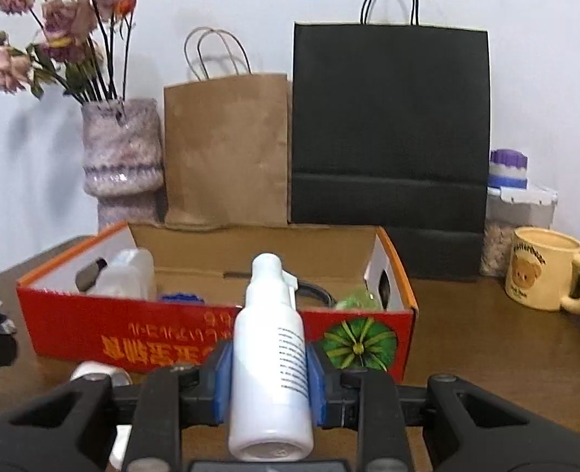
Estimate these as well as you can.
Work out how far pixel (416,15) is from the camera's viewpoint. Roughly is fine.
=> Pixel (416,15) sits about 0.51m away.
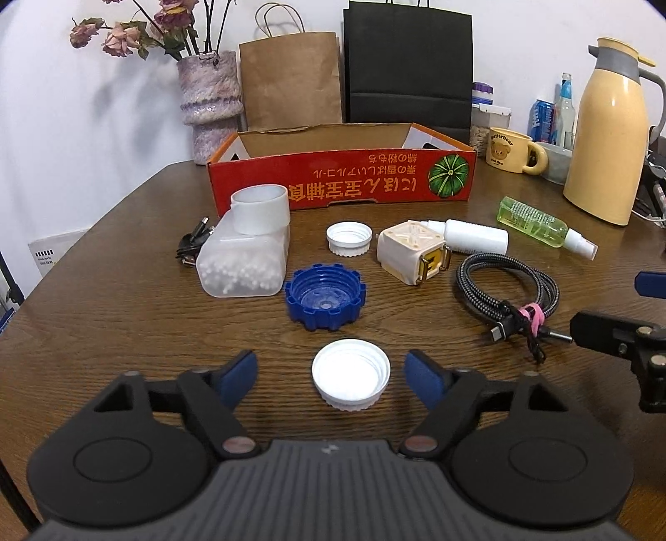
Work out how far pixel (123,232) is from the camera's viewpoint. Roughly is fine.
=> Pixel (123,232) sits about 0.35m away.
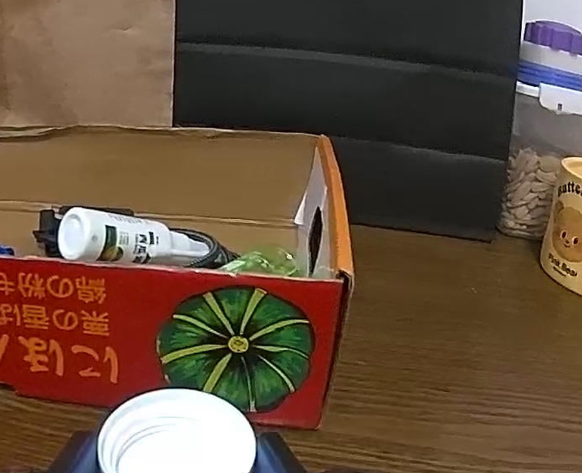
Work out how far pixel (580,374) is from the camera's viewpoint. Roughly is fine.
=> Pixel (580,374) sits about 0.31m away.
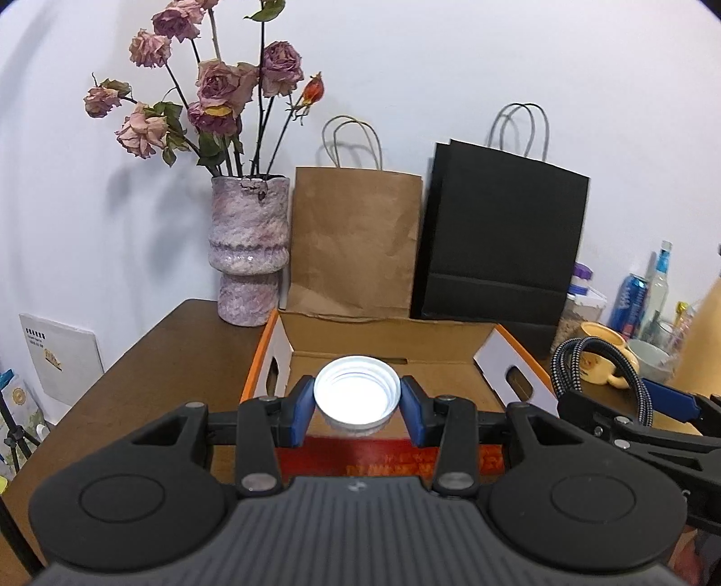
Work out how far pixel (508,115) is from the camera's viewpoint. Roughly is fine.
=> Pixel (508,115) sits about 0.50m away.
